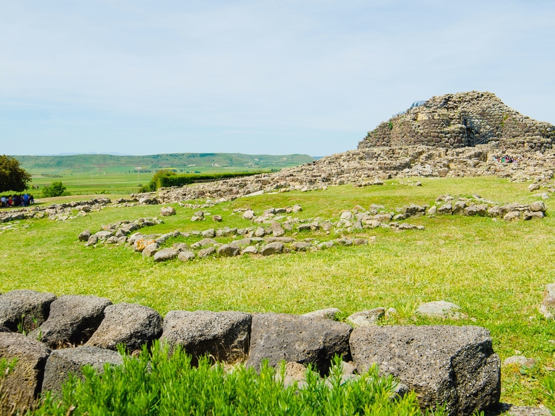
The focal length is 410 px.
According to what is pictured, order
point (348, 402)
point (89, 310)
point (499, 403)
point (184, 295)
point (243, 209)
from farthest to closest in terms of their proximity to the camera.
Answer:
point (243, 209), point (184, 295), point (89, 310), point (499, 403), point (348, 402)

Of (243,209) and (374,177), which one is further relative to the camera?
(374,177)

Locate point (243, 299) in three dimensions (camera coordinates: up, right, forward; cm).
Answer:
(-181, -67, 810)

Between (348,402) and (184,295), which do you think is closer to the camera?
(348,402)

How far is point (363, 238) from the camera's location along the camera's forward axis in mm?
13438

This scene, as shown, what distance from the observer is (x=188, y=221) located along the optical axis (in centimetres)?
1991

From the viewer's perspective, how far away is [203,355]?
5129 millimetres

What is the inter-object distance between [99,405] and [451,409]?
316 centimetres

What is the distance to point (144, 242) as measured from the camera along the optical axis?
46.2 ft

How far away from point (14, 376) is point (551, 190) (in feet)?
72.7

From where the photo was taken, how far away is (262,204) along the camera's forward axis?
2253 cm

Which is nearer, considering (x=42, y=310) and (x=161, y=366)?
(x=161, y=366)

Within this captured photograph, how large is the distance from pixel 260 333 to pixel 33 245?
16.1 meters

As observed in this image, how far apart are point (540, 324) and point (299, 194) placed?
18.8 m

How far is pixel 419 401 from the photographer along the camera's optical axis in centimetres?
391

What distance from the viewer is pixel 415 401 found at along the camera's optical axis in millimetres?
3916

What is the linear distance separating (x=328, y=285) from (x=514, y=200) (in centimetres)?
1361

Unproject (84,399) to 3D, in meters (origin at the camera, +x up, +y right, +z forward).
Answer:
(-1.47, -1.48, 3.13)

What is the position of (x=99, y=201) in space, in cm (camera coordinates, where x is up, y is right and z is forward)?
(57, -1487, 3425)

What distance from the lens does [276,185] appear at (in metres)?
29.2

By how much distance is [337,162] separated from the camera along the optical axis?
132ft

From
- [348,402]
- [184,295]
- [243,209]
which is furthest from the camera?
[243,209]

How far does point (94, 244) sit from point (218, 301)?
9.97m
